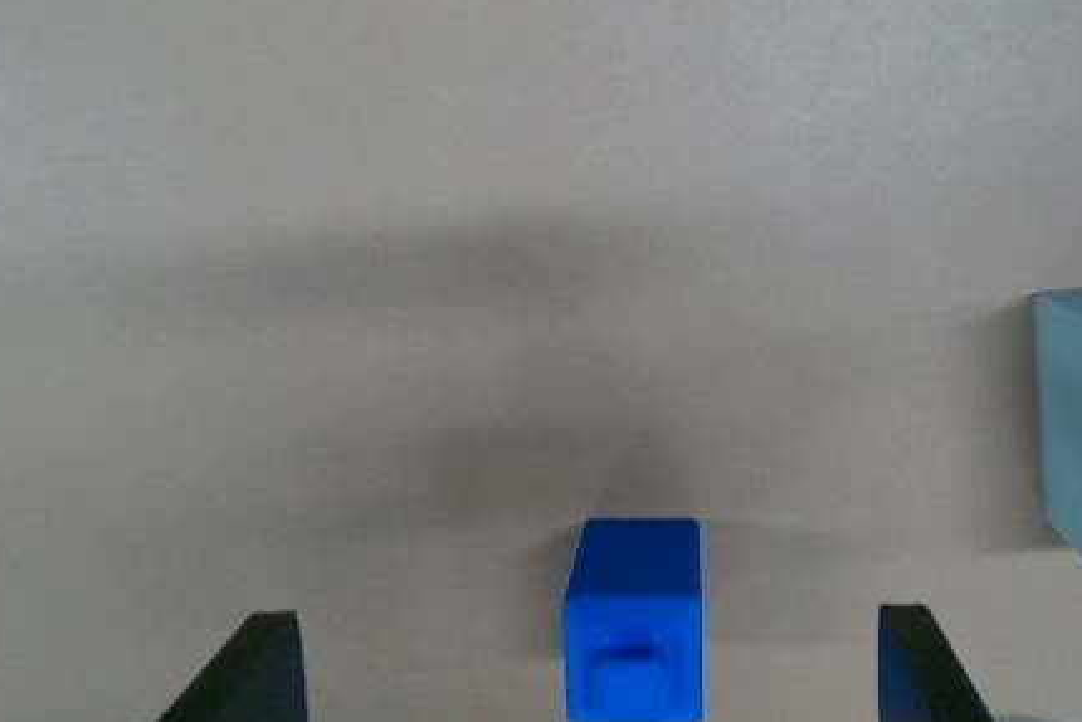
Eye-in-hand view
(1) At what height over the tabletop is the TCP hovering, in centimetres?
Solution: 21.4 centimeters
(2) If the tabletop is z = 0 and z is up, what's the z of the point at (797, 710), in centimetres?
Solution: 0.0 centimeters
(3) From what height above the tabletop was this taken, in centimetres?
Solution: 36.1 centimeters
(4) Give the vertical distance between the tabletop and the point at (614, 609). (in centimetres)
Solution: 6.5 centimeters
